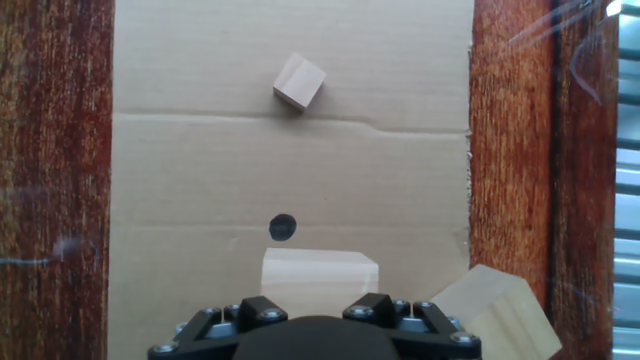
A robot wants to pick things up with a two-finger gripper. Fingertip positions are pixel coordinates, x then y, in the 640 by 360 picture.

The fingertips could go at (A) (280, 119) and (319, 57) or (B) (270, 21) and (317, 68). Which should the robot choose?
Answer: A

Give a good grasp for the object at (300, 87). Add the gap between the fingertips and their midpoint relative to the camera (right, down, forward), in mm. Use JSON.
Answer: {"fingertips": [[270, 67], [324, 105]], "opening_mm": 52, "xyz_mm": [-20, -70, 357]}

